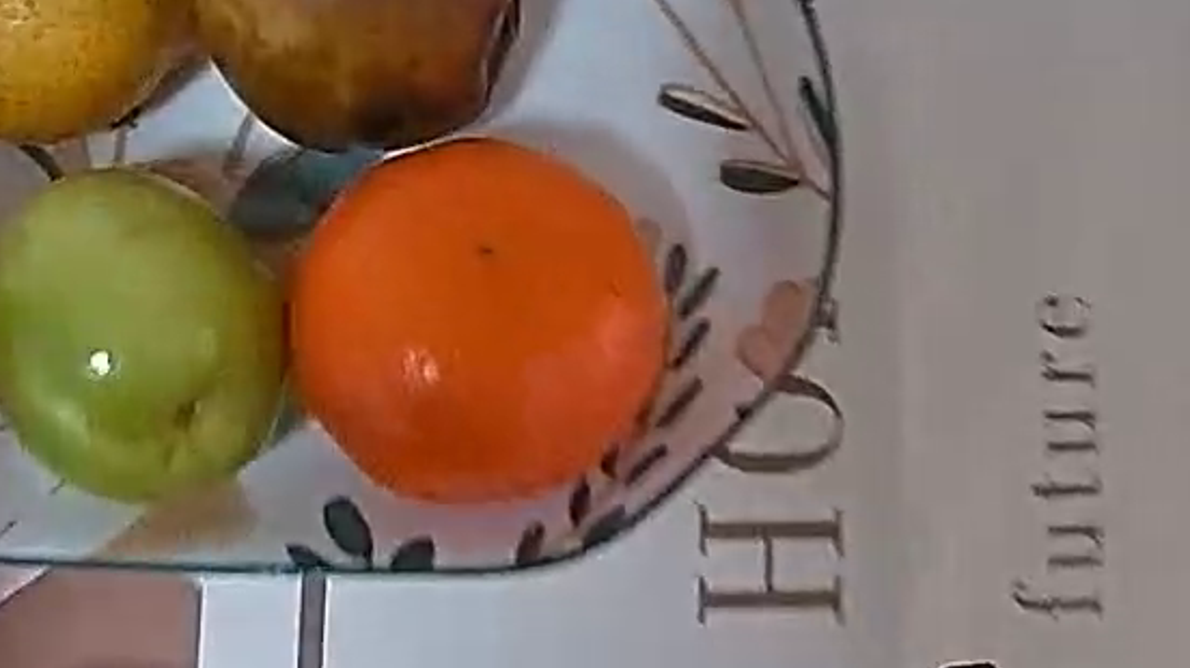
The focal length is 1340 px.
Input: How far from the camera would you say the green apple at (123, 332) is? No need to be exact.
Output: 21 centimeters
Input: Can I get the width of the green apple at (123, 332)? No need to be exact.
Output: 5 centimeters
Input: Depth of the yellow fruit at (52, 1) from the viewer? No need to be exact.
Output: 23 centimeters
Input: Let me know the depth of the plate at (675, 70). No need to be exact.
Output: 26 centimeters
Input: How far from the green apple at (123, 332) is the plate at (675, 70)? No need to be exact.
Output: 12 centimeters
